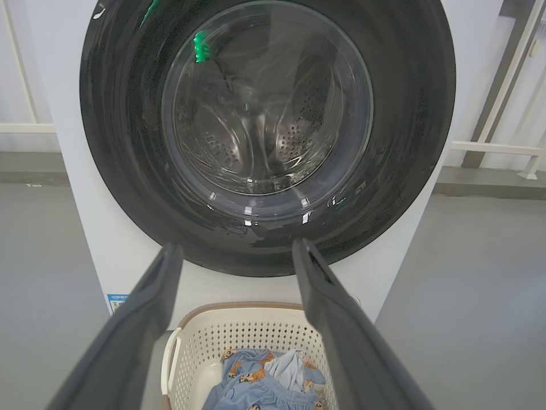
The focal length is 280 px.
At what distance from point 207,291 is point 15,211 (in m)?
0.85

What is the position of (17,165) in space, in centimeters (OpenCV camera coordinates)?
(-106.5, -16.2, 105.2)

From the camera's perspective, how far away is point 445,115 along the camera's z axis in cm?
35.6

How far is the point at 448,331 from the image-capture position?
674 mm

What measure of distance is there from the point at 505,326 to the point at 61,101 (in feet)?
3.25

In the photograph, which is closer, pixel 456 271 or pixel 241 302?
pixel 241 302

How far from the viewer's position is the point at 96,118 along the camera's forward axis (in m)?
0.32

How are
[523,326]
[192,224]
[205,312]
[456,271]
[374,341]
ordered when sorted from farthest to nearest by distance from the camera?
[456,271] > [523,326] > [205,312] > [192,224] > [374,341]

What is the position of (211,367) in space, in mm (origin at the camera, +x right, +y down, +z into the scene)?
(-114, 304, 523)

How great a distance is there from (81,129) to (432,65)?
43.4cm

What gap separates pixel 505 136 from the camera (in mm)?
1431

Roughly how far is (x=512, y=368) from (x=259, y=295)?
0.55 m

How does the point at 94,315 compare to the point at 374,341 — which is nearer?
the point at 374,341

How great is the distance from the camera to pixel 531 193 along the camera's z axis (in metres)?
1.38

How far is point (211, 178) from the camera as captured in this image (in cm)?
43.7

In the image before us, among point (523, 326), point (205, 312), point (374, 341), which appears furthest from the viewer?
point (523, 326)

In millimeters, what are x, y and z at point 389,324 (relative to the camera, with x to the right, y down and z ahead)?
(263, 273, 672)

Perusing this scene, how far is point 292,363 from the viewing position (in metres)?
0.47

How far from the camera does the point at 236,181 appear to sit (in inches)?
17.99

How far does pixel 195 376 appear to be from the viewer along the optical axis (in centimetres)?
49.4

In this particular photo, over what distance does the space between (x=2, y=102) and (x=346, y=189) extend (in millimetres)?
1358

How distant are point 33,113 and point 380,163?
51.12 inches

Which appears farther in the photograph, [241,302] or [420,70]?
[241,302]
